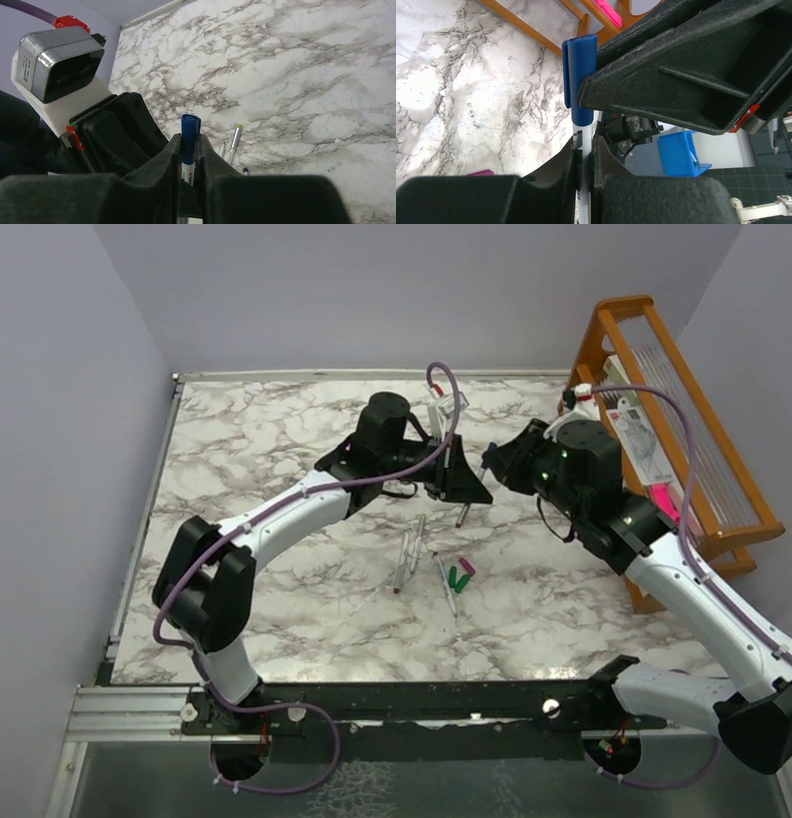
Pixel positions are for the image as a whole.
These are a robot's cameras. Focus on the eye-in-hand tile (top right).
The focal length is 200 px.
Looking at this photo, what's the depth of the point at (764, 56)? Roughly 8.8 centimeters
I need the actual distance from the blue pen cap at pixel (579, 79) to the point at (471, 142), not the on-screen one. Roughly 28.7 centimeters
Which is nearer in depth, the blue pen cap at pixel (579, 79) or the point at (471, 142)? The blue pen cap at pixel (579, 79)
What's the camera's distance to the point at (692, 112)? Roughly 10.6 centimeters
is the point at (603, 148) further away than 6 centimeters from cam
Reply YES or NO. YES
